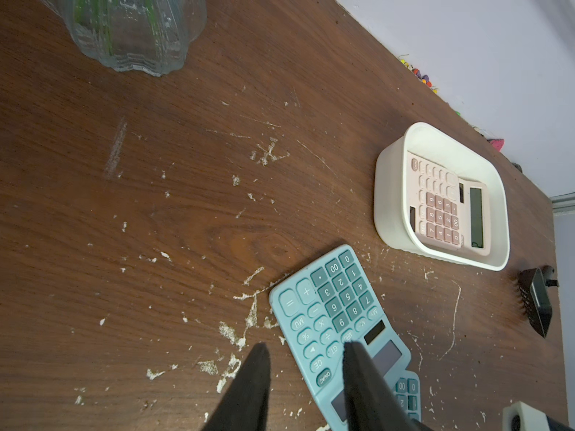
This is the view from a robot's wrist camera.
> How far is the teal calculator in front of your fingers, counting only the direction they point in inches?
The gripper's remaining advance to be level with the teal calculator is 5.1 inches.
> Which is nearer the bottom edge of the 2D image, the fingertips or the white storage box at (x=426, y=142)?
The fingertips are closer to the bottom edge than the white storage box at (x=426, y=142).
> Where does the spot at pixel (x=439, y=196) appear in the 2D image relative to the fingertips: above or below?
The spot at pixel (x=439, y=196) appears above the fingertips in the 2D image.
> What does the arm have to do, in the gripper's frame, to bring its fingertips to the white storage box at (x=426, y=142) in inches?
Relative to the jaws and in their own frame, the white storage box is 7.0 inches to the right, 0.7 inches up and 11.8 inches forward.
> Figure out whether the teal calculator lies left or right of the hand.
In this image, the teal calculator sits on the gripper's right.
